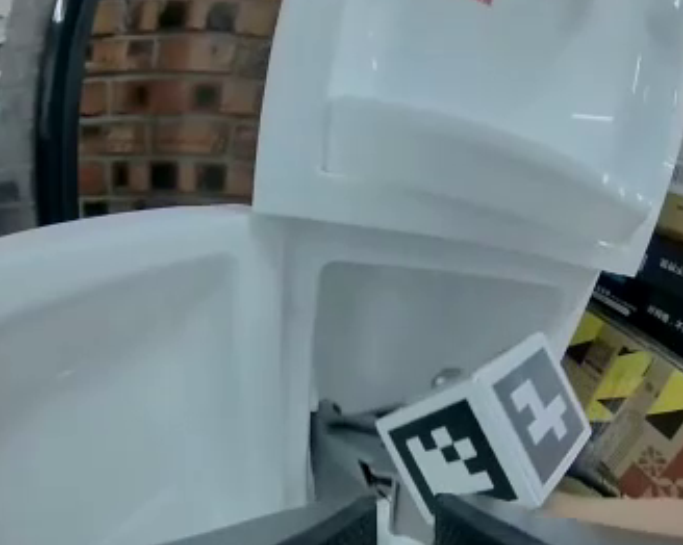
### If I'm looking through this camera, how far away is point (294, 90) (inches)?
5.1 in

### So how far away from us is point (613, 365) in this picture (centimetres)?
31.6 cm

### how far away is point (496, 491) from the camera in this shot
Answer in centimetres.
10.0 cm

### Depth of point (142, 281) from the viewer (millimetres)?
123 mm

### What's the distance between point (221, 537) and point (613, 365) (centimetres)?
48.0 cm

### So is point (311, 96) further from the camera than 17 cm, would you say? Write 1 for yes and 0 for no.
0

